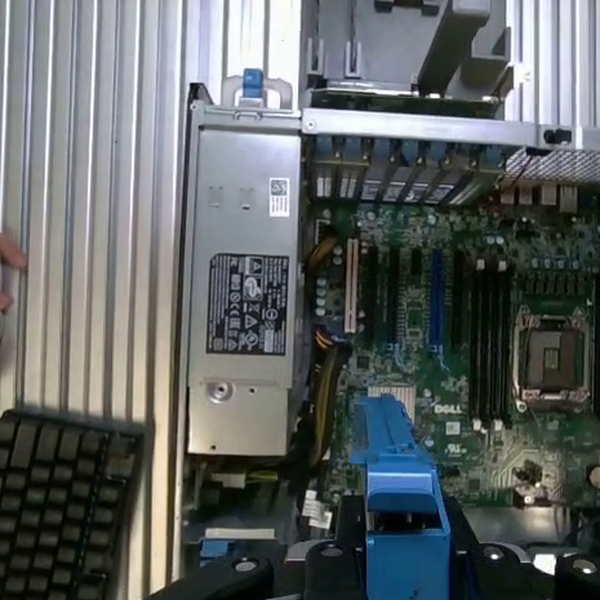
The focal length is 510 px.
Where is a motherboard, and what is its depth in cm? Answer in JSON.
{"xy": [490, 315], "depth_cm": 48.7}
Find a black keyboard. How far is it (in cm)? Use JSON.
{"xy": [48, 521], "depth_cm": 43.6}
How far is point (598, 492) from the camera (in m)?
0.49
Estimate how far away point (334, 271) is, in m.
0.47
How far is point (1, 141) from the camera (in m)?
0.48
